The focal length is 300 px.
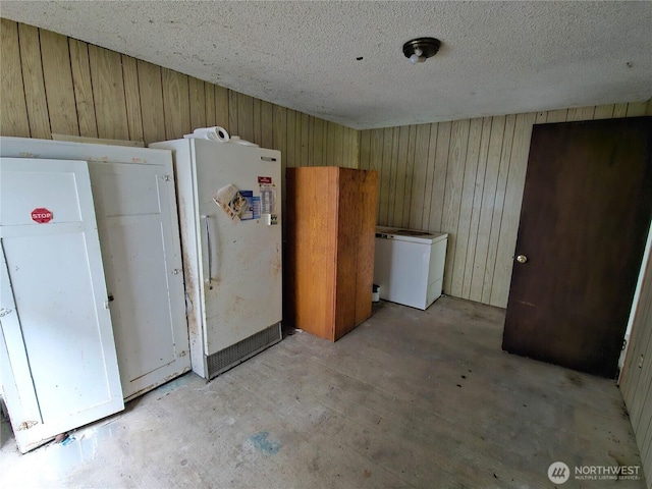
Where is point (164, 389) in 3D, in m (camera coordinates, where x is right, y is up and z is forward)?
(-1.19, -1.07, 2.20)

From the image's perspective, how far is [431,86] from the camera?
8.10 feet

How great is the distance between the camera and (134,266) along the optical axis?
198 centimetres

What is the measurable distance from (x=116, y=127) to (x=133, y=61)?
0.48 metres

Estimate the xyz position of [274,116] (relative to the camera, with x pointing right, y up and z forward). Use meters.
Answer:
(-0.55, 1.35, 3.16)

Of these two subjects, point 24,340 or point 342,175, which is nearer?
point 24,340

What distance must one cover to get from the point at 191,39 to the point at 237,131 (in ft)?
3.49

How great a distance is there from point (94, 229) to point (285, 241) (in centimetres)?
167

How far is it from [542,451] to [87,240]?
2.89 m

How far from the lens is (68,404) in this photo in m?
1.76

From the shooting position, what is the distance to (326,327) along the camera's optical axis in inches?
115

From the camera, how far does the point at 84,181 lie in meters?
1.65

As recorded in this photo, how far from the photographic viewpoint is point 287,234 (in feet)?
10.1

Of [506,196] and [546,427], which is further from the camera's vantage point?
[506,196]

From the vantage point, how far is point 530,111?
10.5 ft

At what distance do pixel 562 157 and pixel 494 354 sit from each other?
1755 millimetres

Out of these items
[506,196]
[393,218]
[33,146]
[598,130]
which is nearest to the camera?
[33,146]

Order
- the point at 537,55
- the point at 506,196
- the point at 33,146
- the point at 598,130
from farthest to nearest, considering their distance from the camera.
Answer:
the point at 506,196 > the point at 598,130 > the point at 537,55 > the point at 33,146

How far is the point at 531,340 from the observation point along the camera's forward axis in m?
2.65

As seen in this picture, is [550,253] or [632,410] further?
[550,253]

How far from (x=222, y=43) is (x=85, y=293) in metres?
1.71

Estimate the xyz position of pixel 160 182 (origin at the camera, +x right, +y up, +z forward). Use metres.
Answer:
(-1.12, 0.42, 2.02)

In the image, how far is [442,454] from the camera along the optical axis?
5.57ft
